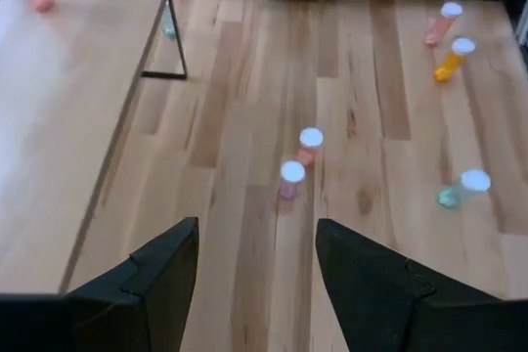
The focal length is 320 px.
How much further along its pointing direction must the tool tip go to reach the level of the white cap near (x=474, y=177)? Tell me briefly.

Something like 0.228m.

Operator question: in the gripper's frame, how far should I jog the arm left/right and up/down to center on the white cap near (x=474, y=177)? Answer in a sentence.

It's 0.252m to the right and 0.060m down in the gripper's frame.

